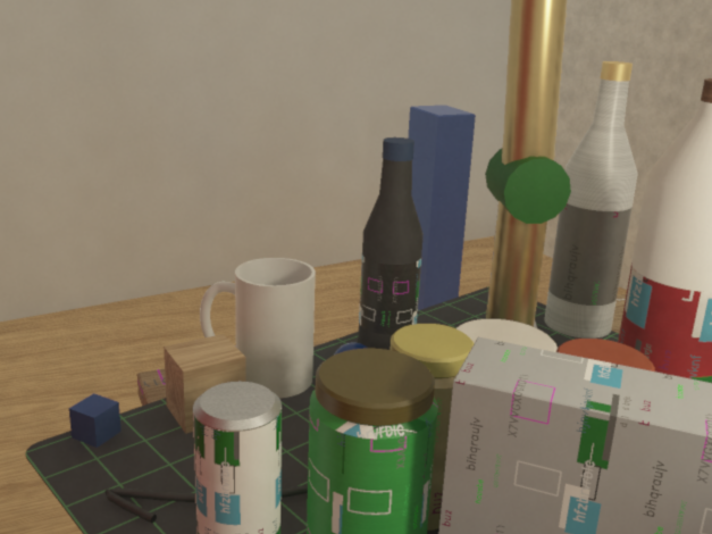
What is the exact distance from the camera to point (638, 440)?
393 mm

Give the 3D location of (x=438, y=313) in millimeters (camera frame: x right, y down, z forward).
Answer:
(100, 55, 925)

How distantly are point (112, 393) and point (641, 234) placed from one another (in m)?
2.156

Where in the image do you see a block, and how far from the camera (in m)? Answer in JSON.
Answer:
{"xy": [199, 373], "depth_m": 0.649}

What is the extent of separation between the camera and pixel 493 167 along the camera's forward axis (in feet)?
2.401

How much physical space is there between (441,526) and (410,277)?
33.2 centimetres

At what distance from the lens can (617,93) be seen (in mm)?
803

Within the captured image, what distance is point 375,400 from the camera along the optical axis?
440 millimetres

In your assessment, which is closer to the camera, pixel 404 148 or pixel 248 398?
pixel 248 398

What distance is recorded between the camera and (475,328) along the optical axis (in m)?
0.604

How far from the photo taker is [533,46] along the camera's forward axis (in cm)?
65.8

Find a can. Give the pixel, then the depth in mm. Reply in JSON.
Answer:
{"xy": [237, 486], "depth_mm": 452}

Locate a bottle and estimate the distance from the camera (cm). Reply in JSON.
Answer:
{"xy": [391, 251], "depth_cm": 73.9}

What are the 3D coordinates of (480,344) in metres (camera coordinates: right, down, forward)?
(0.075, 0.047, 0.461)

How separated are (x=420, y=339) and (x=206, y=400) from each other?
158mm

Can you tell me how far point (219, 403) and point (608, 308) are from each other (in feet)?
1.816

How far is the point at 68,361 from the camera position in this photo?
8.734 ft

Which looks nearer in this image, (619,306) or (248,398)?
(248,398)

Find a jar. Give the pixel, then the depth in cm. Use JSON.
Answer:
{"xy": [369, 472], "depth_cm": 44.7}

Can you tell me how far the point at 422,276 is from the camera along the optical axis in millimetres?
2514

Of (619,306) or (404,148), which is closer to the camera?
(404,148)
